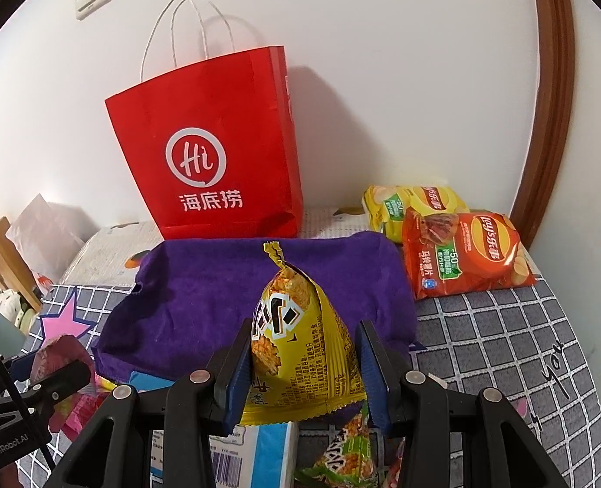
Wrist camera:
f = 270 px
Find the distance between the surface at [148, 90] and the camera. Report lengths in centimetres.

23.5 cm

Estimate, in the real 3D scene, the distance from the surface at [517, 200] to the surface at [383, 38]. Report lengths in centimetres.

42.0 cm

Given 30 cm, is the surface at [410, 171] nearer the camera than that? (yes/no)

no

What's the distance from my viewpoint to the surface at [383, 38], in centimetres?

28.7 cm

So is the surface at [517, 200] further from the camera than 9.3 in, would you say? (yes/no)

yes

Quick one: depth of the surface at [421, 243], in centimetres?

28.9 cm

